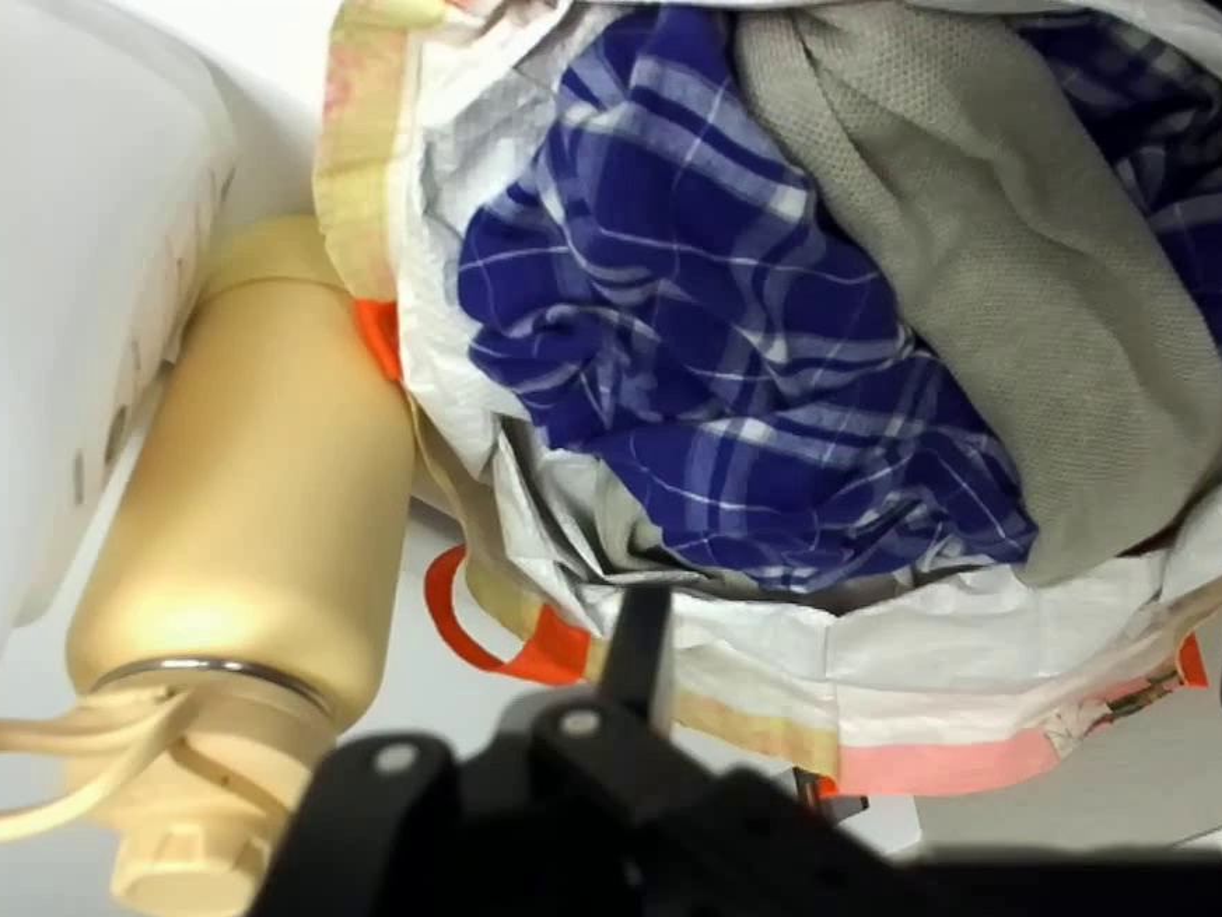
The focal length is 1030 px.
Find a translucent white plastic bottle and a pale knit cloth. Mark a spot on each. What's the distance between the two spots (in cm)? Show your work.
Translucent white plastic bottle: pixel (41, 128), depth ≈ 28.3 cm
Pale knit cloth: pixel (906, 100), depth ≈ 27.2 cm
Difference in the image plane ≈ 23.7 cm
Depth difference = 28.3 - 27.2 = 1.1 cm
Distance = √(difference in the image plane² + depth difference²) = √(23.7² + 1.1²) = 23.7 cm
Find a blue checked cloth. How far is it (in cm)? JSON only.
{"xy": [700, 347], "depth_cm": 31.1}
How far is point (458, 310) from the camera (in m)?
0.336
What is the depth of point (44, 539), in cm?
25.6
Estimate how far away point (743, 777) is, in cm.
9.8
